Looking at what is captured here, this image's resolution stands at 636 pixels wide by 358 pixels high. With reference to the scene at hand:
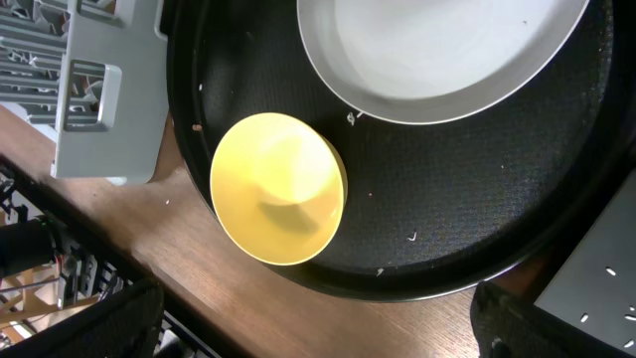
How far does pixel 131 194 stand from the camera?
0.399 meters

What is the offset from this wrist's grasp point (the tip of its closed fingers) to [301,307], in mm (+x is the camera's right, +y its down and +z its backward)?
(-13, 94, -225)

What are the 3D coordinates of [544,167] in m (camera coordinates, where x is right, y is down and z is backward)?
(0.157, -0.007, -0.218)

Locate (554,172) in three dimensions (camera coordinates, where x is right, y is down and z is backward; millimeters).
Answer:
(162, -4, -216)

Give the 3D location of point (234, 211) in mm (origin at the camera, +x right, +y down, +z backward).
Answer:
(-72, 29, -287)

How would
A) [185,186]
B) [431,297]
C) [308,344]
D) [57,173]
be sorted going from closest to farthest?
[431,297] < [57,173] < [308,344] < [185,186]

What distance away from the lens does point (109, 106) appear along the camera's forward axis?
29.8cm

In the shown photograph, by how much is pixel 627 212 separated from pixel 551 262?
0.054 metres

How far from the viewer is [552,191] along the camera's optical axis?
0.218 metres

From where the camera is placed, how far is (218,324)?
371 millimetres

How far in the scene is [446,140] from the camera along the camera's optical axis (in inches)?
9.51

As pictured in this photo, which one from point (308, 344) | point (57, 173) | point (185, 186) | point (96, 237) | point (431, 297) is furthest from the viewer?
point (96, 237)

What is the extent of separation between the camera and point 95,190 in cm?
42.7

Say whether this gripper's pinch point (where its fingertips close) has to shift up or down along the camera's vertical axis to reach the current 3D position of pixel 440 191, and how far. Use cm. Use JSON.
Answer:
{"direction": "up", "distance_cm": 2.5}

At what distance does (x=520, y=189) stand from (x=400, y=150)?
88 mm

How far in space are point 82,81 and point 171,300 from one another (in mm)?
278

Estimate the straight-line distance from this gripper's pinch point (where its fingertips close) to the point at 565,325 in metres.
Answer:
0.060

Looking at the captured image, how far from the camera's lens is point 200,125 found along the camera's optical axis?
33.2 centimetres

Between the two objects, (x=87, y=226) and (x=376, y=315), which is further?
(x=87, y=226)

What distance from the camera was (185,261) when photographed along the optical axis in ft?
1.239

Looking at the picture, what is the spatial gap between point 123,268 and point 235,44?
1.016ft

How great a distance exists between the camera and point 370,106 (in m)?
0.248

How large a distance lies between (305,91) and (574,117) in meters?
0.196

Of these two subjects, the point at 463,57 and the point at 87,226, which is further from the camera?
the point at 87,226

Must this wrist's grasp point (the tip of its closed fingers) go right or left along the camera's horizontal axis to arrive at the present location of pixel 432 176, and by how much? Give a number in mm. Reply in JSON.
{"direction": "right", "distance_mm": 91}

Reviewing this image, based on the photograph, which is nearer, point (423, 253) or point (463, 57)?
point (463, 57)

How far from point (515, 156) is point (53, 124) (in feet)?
1.555
